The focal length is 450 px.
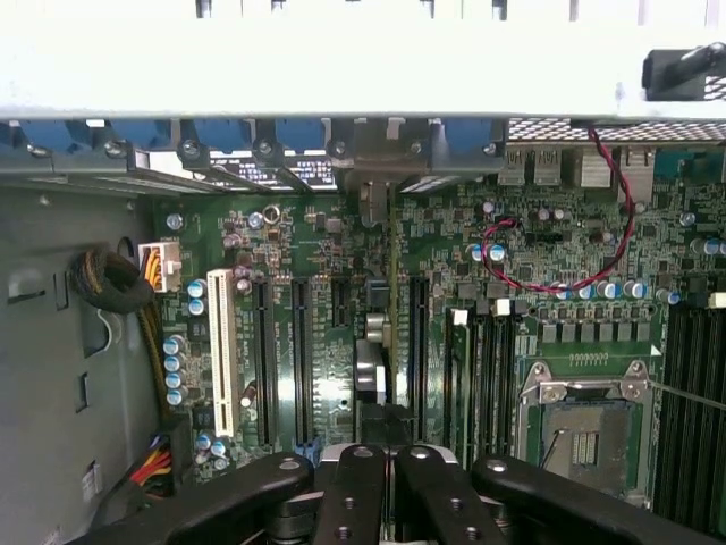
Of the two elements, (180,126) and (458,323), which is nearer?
(180,126)

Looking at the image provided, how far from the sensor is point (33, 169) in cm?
12.0

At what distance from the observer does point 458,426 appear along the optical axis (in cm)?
24.5

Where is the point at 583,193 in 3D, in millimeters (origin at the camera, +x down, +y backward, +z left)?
(-44, -233, -117)

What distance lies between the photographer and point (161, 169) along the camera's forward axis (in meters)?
0.14

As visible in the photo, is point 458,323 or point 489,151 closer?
point 489,151

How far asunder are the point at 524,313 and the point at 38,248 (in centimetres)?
20.8

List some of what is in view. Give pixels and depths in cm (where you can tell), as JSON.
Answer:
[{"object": "gpu", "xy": [372, 354]}, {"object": "open processor socket", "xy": [584, 438], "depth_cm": 24.9}]

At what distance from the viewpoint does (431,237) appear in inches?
9.23

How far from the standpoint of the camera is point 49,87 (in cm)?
7.7

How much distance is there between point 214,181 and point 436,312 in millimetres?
128

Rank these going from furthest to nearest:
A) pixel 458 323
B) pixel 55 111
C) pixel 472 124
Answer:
pixel 458 323
pixel 472 124
pixel 55 111

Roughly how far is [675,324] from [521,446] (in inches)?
4.25

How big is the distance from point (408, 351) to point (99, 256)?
0.496 ft

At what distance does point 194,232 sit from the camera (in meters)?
0.23

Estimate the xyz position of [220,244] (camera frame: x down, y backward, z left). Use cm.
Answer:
(-1.7, -23.1, 7.3)

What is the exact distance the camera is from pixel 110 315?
0.19 metres

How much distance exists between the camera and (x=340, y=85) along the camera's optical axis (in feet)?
0.26
